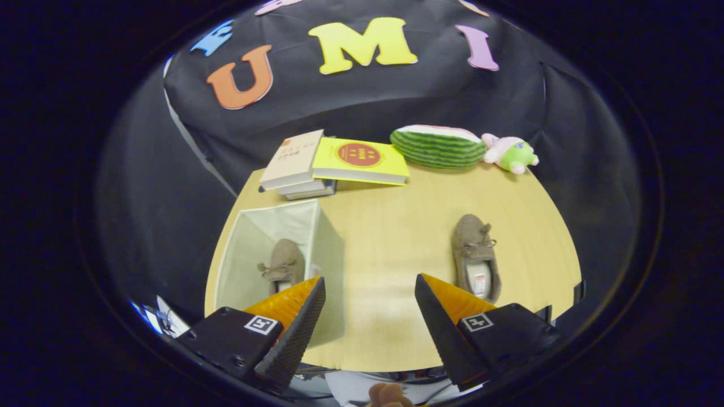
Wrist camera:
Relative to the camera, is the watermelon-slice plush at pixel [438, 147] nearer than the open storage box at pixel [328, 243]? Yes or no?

no

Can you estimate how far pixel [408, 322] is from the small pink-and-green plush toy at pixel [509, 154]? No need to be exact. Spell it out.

five hundred ninety-seven millimetres

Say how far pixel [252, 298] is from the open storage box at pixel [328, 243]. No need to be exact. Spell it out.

two hundred nineteen millimetres

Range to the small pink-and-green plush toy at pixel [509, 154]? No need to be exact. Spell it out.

four hundred thirty-two millimetres

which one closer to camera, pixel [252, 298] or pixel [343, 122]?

pixel [252, 298]

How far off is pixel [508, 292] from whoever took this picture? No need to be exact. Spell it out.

two hundred sixty-six millimetres

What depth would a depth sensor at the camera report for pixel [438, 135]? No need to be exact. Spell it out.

four hundred forty-four millimetres

